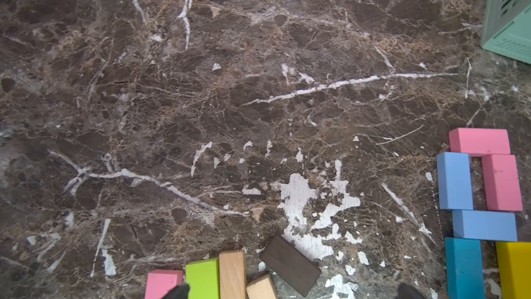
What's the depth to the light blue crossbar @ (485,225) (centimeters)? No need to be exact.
24 centimeters.
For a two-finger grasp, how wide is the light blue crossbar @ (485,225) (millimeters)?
29 millimeters.
